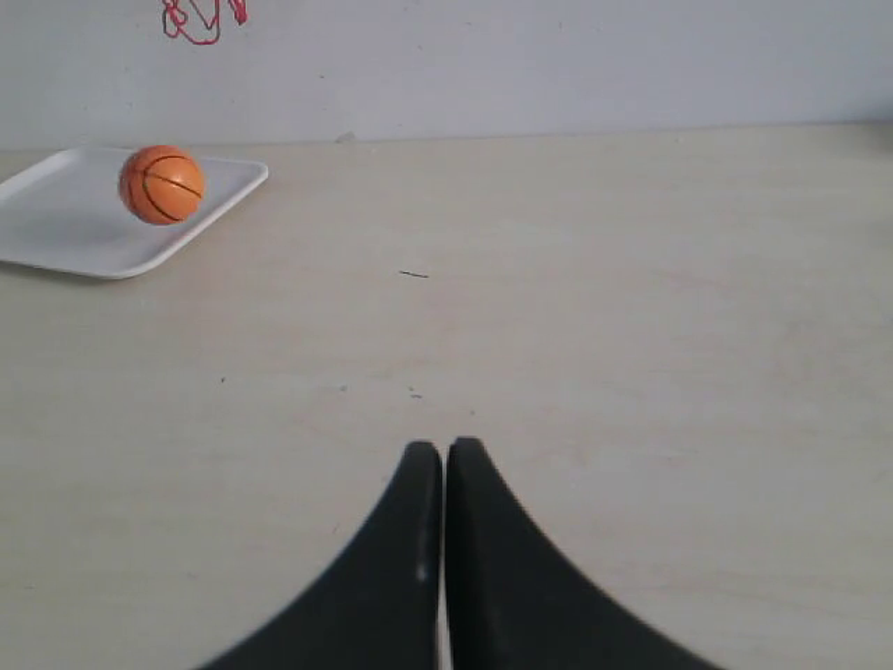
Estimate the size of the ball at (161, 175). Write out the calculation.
Actual size ~ 5.8 cm
Edges: (161, 145), (161, 224)
Apparent size = 224 - 145 = 79 px
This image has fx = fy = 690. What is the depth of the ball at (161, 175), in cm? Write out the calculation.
Distance = focal length * actual size / apparent size = 690 * 5.8 / 79 = 50.7 cm
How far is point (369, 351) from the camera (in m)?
0.410
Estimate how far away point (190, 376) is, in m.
0.404
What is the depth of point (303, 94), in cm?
67.5
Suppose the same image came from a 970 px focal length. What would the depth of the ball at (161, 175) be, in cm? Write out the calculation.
Distance = focal length * actual size / apparent size = 970 * 5.8 / 79 = 71.2 cm
